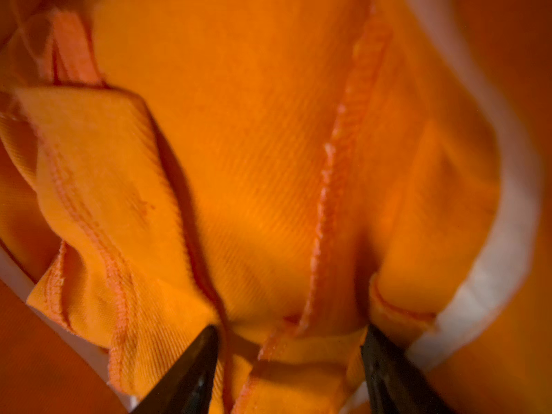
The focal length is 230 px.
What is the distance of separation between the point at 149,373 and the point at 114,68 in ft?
0.364

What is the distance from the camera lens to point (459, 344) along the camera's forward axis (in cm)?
6.0

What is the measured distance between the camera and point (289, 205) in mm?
62

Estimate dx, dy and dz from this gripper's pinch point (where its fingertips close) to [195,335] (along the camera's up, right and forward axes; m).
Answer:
(0.000, -0.040, 0.003)

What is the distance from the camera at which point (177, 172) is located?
0.074 meters

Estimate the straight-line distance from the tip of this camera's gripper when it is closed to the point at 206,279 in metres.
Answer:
0.042

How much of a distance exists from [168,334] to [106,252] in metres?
0.041

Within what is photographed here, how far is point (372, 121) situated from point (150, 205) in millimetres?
72

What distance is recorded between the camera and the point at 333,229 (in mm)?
64

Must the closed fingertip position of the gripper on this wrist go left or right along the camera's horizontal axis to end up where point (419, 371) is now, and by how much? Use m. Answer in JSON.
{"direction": "right", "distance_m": 0.037}

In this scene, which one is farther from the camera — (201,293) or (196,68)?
(201,293)

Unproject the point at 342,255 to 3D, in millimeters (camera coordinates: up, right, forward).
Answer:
(-13, 20, 67)

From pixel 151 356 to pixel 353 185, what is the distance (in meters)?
0.109

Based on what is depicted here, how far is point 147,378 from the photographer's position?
0.106 metres

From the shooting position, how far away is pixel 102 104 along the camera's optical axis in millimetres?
72

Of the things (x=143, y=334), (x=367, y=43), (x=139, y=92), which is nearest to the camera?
(x=367, y=43)

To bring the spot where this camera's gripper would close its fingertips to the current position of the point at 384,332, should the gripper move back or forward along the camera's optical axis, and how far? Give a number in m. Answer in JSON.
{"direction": "back", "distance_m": 0.021}

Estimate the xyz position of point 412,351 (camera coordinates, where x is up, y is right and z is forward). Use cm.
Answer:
(-4.1, 4.2, 6.8)

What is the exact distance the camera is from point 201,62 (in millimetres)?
58

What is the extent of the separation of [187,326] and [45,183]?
0.076 meters

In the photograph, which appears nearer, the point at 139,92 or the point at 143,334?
the point at 139,92

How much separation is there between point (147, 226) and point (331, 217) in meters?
0.064

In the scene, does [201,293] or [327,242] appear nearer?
[327,242]

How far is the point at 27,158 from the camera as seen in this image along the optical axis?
0.342 feet

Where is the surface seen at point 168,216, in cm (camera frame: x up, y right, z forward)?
(-0.3, -3.5, 8.0)

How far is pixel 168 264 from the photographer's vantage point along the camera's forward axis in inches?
3.43

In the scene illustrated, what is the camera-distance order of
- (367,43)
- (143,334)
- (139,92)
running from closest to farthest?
(367,43) → (139,92) → (143,334)
